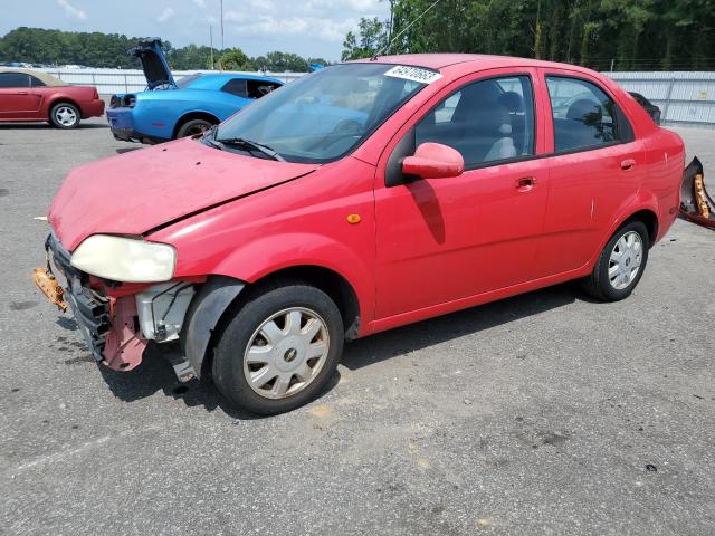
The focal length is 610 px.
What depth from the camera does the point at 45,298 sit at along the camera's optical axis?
4.38 meters

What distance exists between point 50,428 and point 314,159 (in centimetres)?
182

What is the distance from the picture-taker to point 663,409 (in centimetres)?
325

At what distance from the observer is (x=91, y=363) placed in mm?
3480

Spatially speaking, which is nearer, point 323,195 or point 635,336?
point 323,195

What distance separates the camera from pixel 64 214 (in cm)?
312

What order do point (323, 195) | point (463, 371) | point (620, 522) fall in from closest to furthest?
point (620, 522)
point (323, 195)
point (463, 371)

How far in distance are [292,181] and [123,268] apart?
2.86 feet

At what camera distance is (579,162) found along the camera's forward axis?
394 centimetres

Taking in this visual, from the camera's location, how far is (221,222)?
268 cm

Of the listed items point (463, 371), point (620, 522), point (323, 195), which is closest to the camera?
point (620, 522)

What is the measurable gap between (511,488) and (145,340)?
5.71 feet

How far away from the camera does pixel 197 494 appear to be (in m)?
2.48

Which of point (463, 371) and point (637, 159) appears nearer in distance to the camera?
point (463, 371)

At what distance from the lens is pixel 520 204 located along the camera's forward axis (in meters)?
3.66

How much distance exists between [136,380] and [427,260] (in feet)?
5.67

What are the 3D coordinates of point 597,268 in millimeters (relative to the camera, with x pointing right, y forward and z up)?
(1773, 4492, -4)

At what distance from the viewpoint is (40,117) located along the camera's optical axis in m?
14.3

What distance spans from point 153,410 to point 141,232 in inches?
38.4

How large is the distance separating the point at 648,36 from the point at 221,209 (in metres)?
43.5

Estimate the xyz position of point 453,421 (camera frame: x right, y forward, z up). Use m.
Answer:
(0.48, 3.05, -0.77)

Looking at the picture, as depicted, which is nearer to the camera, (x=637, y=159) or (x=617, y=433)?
(x=617, y=433)

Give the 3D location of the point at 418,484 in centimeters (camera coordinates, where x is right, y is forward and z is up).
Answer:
(26, 258, -92)
